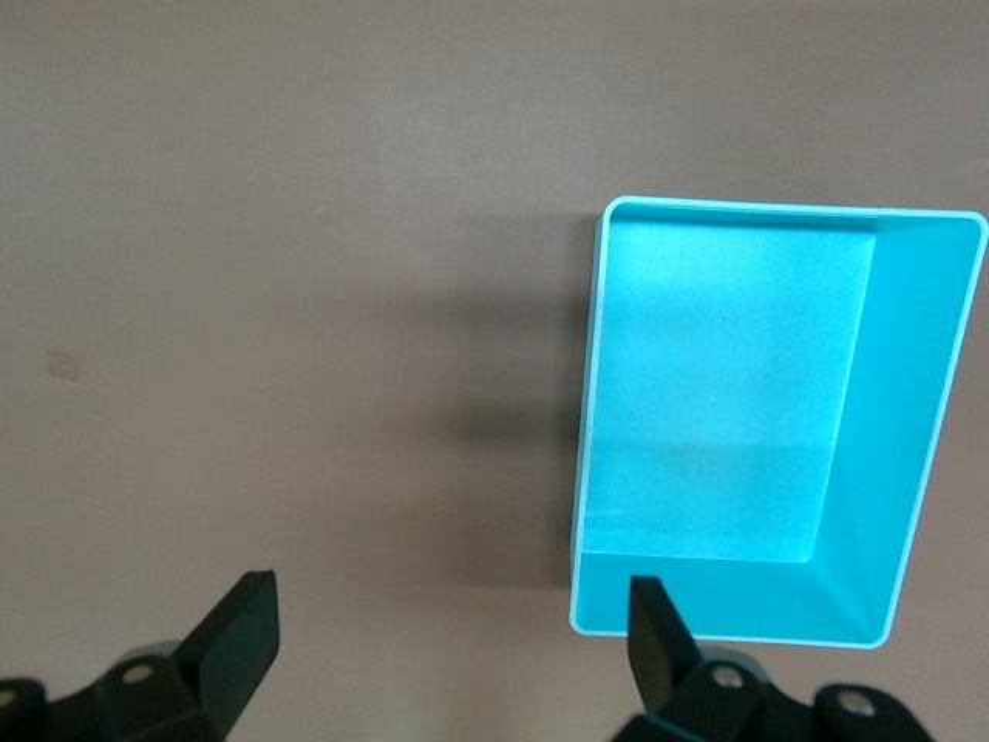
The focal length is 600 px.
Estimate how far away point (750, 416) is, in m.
0.514
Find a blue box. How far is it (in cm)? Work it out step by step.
Location: (774, 343)
Endpoints: (760, 640), (793, 207)
Apparent size = sqrt((793 - 760)^2 + (640 - 207)^2) = 434 px
True size: about 33.0 cm
Depth = focal length * true size / apparent size = 600 * 33.0 / 434 = 45.6 cm
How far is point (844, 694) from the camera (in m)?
0.098
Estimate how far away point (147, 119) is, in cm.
46.5
